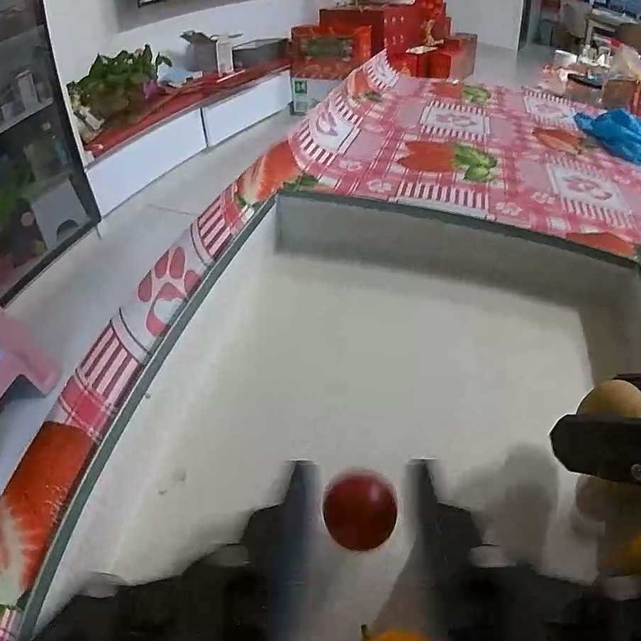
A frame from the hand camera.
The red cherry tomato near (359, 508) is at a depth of 0.12 meters.
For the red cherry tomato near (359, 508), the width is 0.02 meters.
